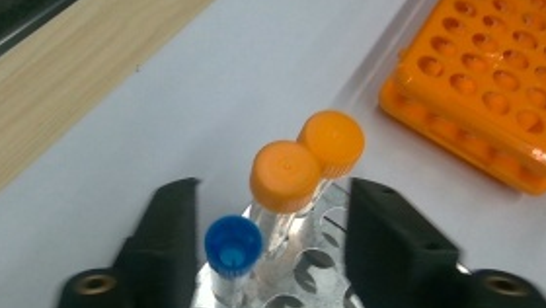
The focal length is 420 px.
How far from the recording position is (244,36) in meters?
0.329

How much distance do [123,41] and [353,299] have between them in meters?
0.268

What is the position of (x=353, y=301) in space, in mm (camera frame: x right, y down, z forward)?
(32, 59, 168)

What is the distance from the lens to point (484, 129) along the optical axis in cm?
26.6

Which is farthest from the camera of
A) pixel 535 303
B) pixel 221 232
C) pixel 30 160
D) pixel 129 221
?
pixel 30 160

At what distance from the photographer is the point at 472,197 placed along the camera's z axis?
11.60 inches

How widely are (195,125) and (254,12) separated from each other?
4.62 inches

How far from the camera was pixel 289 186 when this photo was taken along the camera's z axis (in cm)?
12.7

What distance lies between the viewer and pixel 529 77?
290mm

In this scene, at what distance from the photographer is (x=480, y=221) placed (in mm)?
287

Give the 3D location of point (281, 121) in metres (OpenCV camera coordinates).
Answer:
(0.005, -0.022, 0.296)

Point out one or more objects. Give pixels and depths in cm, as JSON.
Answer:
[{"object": "blue-capped tube", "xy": [233, 256], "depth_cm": 11.0}]

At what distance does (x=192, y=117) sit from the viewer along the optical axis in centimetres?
28.4

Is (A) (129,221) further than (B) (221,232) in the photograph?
Yes

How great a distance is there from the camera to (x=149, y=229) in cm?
8.0

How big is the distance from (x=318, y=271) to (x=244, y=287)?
0.103 ft

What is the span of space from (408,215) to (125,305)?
56mm
